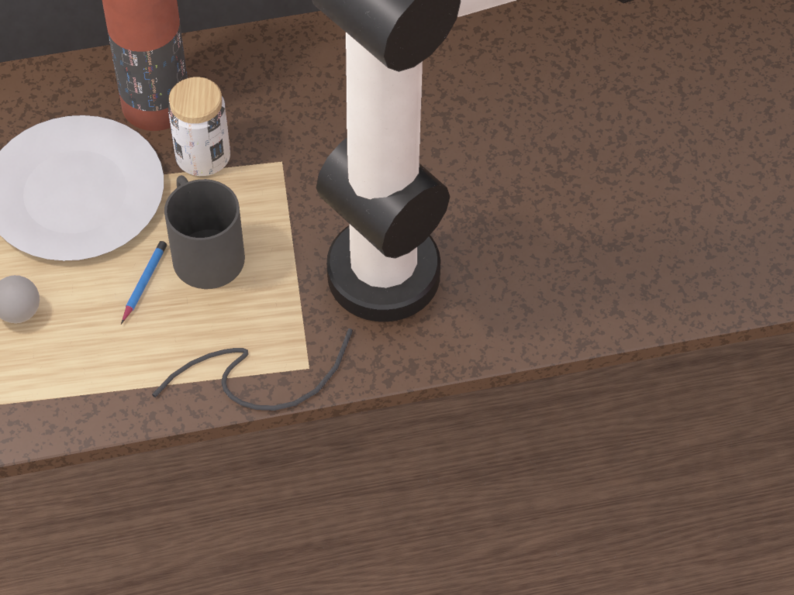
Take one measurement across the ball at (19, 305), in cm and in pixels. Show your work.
True size ≈ 5.5 cm
Edges: (19, 276), (19, 322)
Size in the image = 322 − 276 = 46 px
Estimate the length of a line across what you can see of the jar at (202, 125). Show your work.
True size ≈ 6.8 cm
Edges: (171, 130), (226, 122)
Size in the image = √((226 − 171)² + (130 − 122)²) = 56 px
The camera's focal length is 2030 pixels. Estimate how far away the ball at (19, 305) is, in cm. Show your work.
Distance from the camera = focal length × true size ÷ size in the image = 2030 × 5.5 ÷ 46 = 242.7 cm
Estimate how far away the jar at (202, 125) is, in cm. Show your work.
Distance from the camera = focal length × true size ÷ size in the image = 2030 × 6.8 ÷ 56 = 246.5 cm
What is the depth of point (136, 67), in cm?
246.5
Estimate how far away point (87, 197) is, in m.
2.507
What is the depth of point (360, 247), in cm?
234.4
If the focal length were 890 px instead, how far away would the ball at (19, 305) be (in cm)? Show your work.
Distance from the camera = focal length × true size ÷ size in the image = 890 × 5.5 ÷ 46 = 106.4 cm
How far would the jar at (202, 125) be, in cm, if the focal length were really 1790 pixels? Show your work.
Distance from the camera = focal length × true size ÷ size in the image = 1790 × 6.8 ÷ 56 = 217.4 cm
